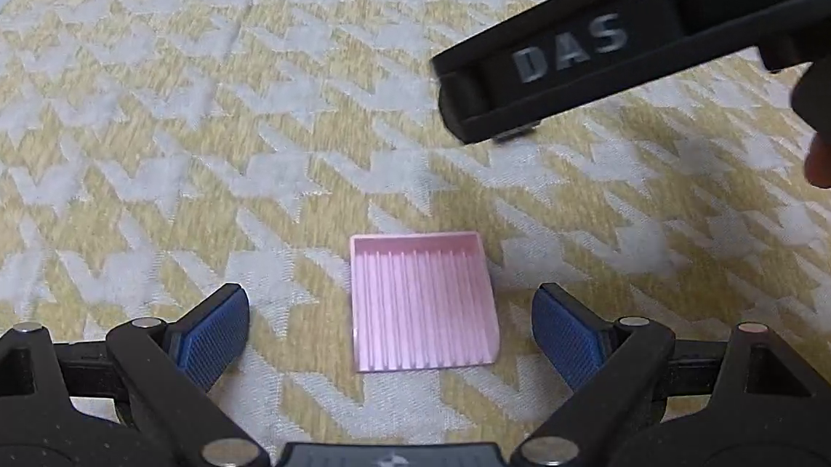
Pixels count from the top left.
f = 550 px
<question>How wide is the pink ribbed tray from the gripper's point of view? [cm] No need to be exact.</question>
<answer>That'd be about 4 centimeters.</answer>
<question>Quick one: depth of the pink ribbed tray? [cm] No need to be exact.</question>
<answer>16 centimeters.</answer>
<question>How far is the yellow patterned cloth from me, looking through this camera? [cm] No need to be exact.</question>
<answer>22 centimeters, roughly.</answer>
